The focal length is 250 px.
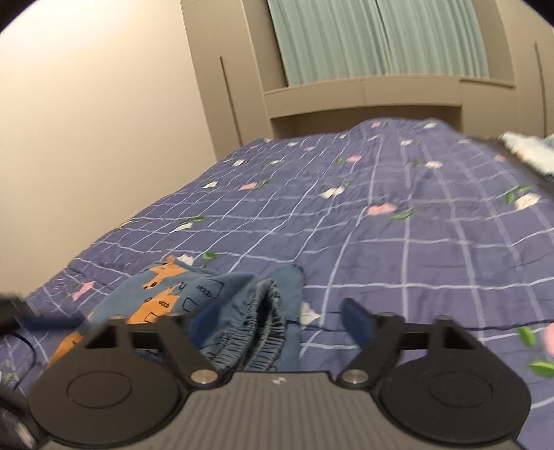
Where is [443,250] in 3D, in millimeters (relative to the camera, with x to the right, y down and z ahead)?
(166, 11, 224)

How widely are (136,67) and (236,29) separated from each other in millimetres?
770

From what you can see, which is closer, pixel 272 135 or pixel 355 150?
pixel 355 150

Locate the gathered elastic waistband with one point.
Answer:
(262, 322)

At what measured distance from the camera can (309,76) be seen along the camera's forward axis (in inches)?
72.98

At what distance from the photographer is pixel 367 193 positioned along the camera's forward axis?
38.8 cm

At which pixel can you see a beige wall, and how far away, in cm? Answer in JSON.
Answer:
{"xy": [86, 138], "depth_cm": 102.1}

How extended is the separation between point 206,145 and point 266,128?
52.0 centimetres

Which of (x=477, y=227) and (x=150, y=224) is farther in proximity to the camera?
(x=150, y=224)

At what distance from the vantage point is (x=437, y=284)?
191 millimetres

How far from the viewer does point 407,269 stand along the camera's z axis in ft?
0.705

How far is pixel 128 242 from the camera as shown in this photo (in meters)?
0.458

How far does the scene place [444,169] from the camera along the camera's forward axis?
43.2 centimetres

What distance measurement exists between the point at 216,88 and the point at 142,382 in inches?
83.01

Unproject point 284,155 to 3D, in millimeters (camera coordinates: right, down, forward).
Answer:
(18, -295, 872)

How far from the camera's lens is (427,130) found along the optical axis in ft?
2.560

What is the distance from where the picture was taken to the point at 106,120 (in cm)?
111.4

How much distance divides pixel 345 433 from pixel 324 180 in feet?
1.755
